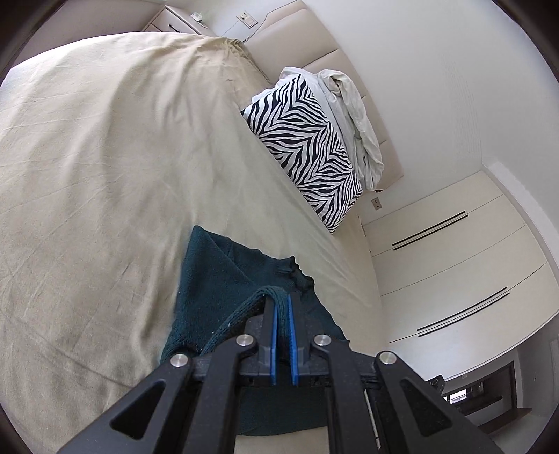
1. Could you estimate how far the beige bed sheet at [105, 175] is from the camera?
roughly 0.169 m
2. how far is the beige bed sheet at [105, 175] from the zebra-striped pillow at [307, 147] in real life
roughly 0.652 m
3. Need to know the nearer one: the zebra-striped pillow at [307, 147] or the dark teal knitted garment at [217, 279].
the dark teal knitted garment
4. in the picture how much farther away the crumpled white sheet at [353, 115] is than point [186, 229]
roughly 0.510 m
